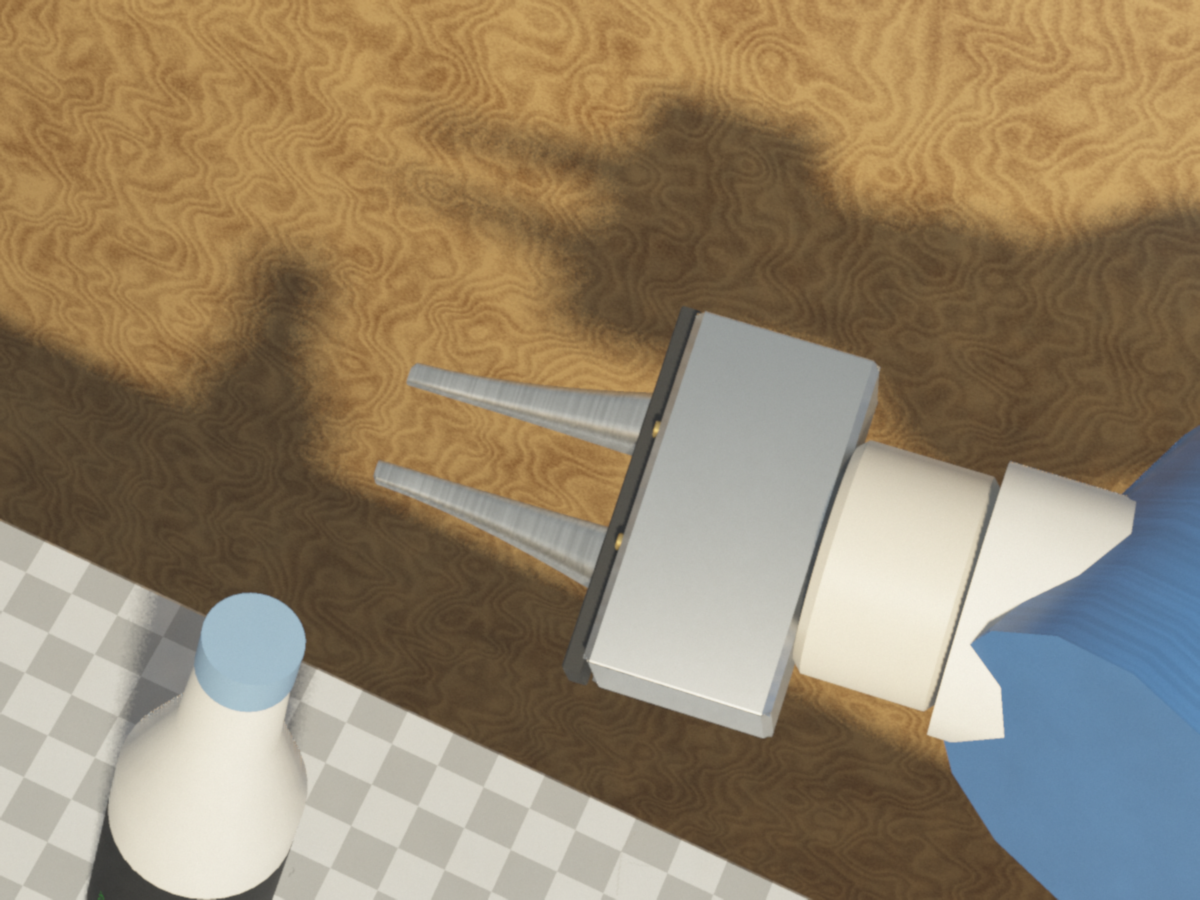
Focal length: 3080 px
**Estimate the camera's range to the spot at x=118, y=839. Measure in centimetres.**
96.4 cm

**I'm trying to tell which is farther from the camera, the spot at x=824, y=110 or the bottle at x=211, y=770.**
The spot at x=824, y=110

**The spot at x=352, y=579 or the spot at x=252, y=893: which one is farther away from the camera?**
The spot at x=352, y=579

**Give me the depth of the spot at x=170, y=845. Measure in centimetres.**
94.2 cm

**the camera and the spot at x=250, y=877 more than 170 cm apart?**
No

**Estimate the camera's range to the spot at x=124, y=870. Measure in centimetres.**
97.2 cm

